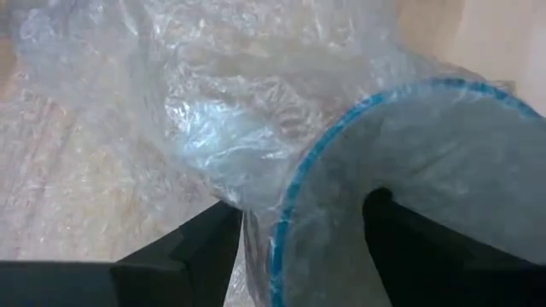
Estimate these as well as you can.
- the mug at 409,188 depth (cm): 10.0
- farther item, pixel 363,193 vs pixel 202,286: pixel 363,193
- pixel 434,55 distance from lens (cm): 18.1
